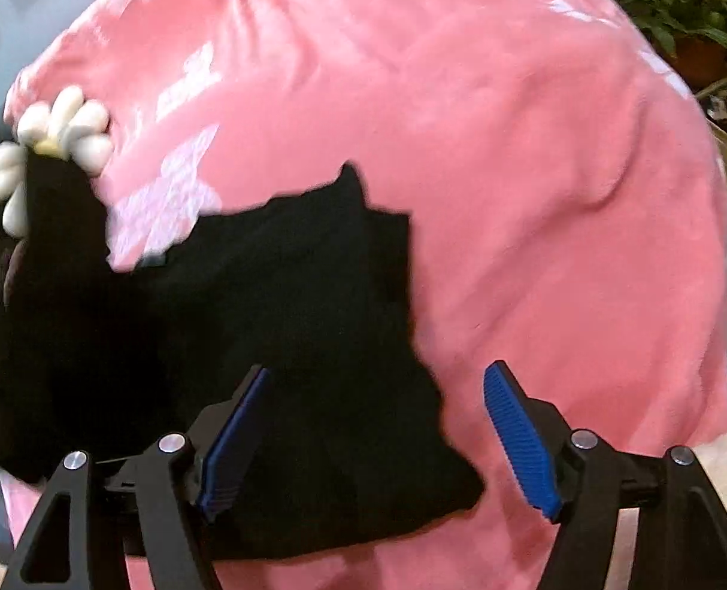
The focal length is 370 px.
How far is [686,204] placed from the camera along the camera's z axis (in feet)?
0.606

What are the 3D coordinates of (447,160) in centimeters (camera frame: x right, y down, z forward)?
(6.5, -10.5, 27.0)

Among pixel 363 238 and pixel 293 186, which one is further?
pixel 293 186

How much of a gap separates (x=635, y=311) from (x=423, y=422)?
5.37 inches

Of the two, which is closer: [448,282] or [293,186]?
[448,282]

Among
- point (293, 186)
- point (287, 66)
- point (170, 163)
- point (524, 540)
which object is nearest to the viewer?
point (524, 540)

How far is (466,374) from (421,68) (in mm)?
334

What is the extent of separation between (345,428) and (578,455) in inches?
5.17

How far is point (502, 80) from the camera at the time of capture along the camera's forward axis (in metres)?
0.272

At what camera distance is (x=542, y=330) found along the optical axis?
0.184 m

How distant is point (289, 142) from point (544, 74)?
26.1 cm

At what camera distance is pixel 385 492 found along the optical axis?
157 mm

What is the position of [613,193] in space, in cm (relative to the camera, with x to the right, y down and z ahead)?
(16.9, -6.7, 20.1)

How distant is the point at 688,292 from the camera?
0.163 metres

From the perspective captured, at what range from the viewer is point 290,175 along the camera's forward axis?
320mm

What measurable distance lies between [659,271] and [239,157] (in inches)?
15.86

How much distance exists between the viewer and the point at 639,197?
0.195m

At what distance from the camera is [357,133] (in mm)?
337

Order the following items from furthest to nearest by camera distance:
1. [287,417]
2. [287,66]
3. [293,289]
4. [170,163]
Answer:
[287,66], [170,163], [293,289], [287,417]

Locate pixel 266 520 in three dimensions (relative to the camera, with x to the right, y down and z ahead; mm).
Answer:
(-52, 119, 164)

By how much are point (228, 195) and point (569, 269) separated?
299mm

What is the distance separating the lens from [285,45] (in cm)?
57.9

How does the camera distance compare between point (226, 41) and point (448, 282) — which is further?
point (226, 41)
